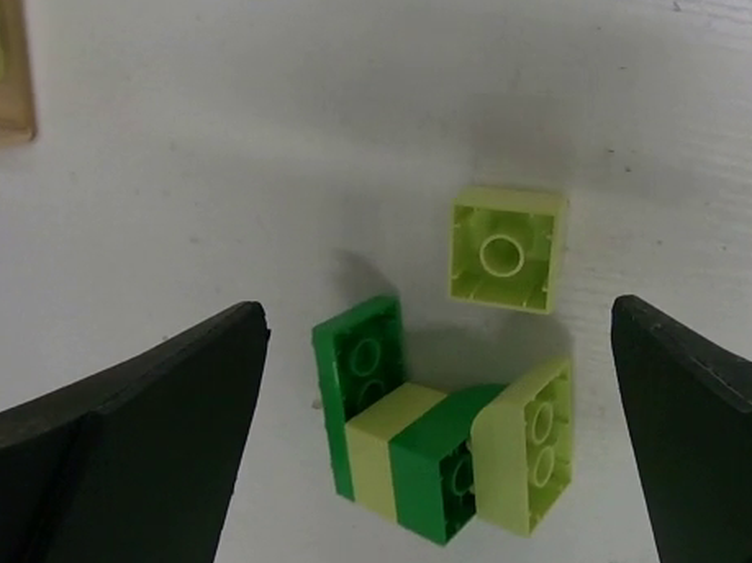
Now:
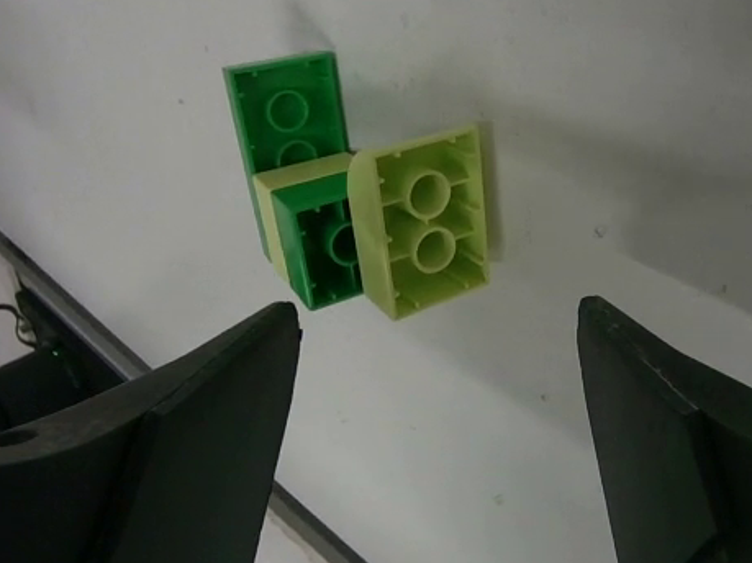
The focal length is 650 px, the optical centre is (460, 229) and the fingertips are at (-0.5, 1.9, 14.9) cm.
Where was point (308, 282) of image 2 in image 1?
[444, 522]
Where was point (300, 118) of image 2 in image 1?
[374, 360]
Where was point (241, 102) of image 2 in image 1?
[338, 359]
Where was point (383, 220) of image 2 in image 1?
[526, 454]
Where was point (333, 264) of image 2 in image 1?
[454, 497]
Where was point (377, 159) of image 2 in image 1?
[525, 407]
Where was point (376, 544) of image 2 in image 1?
out of view
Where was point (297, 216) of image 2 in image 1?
[439, 464]
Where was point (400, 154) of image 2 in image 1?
[534, 397]
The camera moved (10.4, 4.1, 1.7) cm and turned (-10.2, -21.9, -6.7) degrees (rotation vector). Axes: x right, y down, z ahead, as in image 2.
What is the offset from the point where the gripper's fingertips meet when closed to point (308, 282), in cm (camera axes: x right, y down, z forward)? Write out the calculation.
In image 1: (444, 522)
Lens distortion: small
Corrected for the turn = (444, 522) rotated by (10.2, 21.9, 6.7) degrees = (667, 414)
Shift in x = 667 - 308 = 359 px
Pixels from centre = 667 - 460 = 207 px
Depth = (focal length * move right - pixels from centre * move ahead) / shift = (650 * 10.4 - 207 * 1.7) / 359 = (6760 - 351.9) / 359 = 6408.1 / 359 = 17.8 cm
Right of the camera = (x - centre x) * depth / focal length = (308 - 460) * 17.8 / 650 = -4.2 cm
Down from the camera = (y - centre y) * depth / focal length = (282 - 229) * 17.8 / 650 = 1.5 cm
From the fingertips = (right, down, depth) - fingertips = (-4.2, 1.5, 17.8) - (-0.5, 1.9, 14.9) = (-3.7, -0.4, 2.9) cm
Between the fingers? no
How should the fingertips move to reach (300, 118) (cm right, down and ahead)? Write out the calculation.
In image 1: (374, 360)
Lens distortion: small
Corrected for the turn = (374, 360) rotated by (10.2, 21.9, 6.7) degrees = (618, 247)
Shift in x = 618 - 300 = 318 px
Pixels from centre = 618 - 460 = 158 px
Depth = (focal length * move right - pixels from centre * move ahead) / shift = (650 * 10.4 - 158 * 1.7) / 318 = (6760 - 268.6) / 318 = 6491.4 / 318 = 20.4 cm
Right of the camera = (x - centre x) * depth / focal length = (300 - 460) * 20.4 / 650 = -5.0 cm
Down from the camera = (y - centre y) * depth / focal length = (118 - 229) * 20.4 / 650 = -3.5 cm
From the fingertips = (right, down, depth) - fingertips = (-5.0, -3.5, 20.4) - (-0.5, 1.9, 14.9) = (-4.5, -5.4, 5.5) cm
Between the fingers? no
